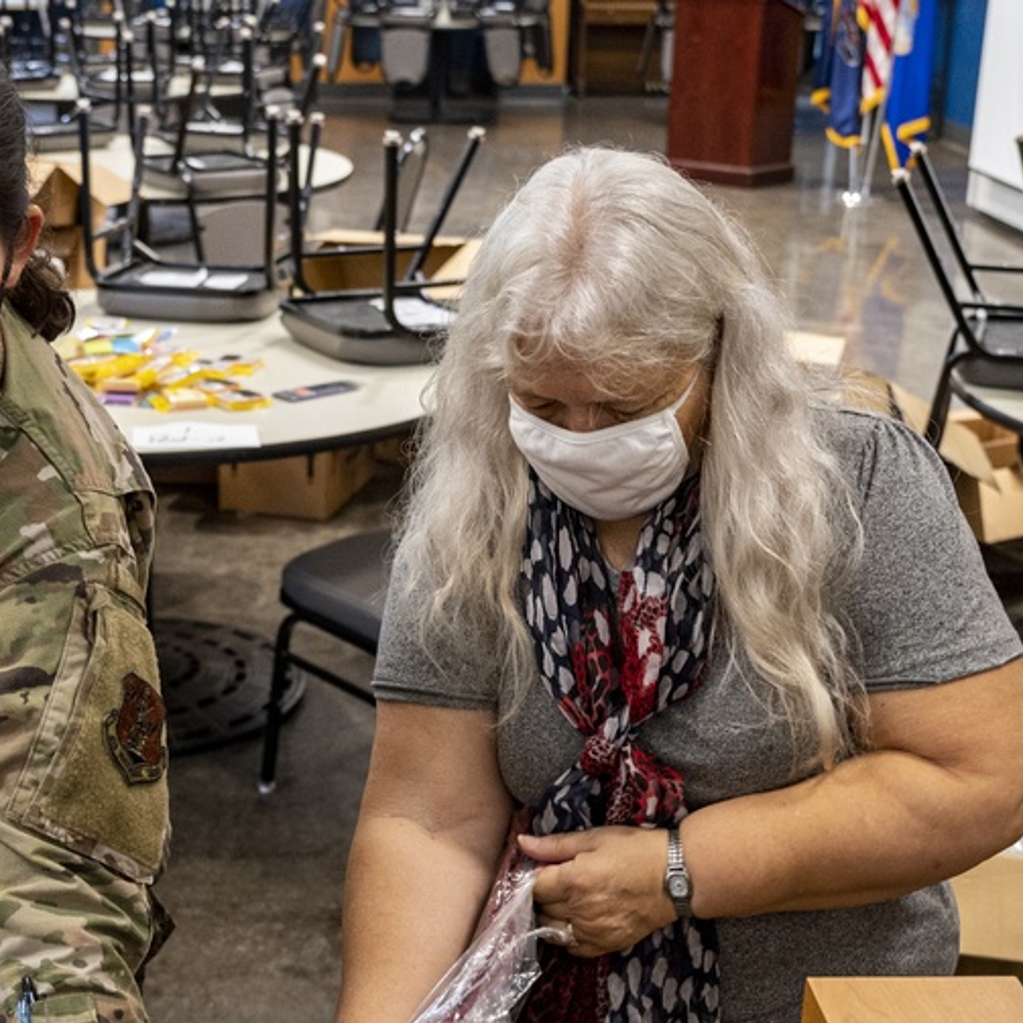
closest between pixel x=409, y=346 and pixel x=576, y=397: Pixel x=576, y=397.
Euclidean distance pixel x=576, y=397 to the floral scarf located at x=647, y=989: 0.46 m.
the floral scarf located at x=647, y=989 z distance from camera: 2.16 m.
the white face mask located at x=607, y=460 ↔ pixel x=409, y=346 distance: 2.23 m.
range pixel x=501, y=670 to pixel x=904, y=720: 0.31 m.
camera depth of the white face mask located at x=607, y=460: 2.08 m.
pixel x=904, y=720 z-depth: 2.09 m.
